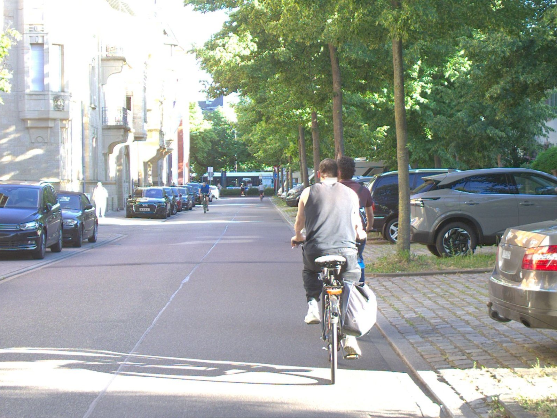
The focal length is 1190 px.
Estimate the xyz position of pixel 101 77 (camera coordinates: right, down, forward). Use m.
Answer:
(-8.67, -6.37, 58.17)

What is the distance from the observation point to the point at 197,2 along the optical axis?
1211 inches

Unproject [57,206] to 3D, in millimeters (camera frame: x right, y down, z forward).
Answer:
(-4794, -50, 25796)

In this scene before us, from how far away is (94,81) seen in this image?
185ft

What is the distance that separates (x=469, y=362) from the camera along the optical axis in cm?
978

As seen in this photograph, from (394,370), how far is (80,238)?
69.6 feet

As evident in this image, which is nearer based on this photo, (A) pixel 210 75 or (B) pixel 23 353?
(B) pixel 23 353

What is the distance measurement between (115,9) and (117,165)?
8164 mm

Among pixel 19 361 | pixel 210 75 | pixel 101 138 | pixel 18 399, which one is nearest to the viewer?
pixel 18 399

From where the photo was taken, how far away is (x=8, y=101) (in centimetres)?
4032

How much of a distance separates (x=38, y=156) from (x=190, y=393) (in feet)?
139

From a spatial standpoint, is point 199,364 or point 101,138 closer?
point 199,364

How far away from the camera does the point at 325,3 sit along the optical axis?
1731cm

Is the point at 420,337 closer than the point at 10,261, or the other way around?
the point at 420,337

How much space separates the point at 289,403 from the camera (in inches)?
331

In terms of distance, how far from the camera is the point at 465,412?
7.91 meters

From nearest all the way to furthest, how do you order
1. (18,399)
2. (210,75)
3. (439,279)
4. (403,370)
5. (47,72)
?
1. (18,399)
2. (403,370)
3. (439,279)
4. (210,75)
5. (47,72)

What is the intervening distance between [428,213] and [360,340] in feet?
40.1

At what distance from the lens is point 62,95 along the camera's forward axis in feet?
163

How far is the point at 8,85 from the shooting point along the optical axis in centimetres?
4096

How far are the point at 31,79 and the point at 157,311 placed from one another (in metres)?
37.6

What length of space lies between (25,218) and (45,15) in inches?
1036

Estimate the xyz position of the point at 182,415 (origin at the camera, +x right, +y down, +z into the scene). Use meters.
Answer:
(-0.63, 1.36, 7.88)
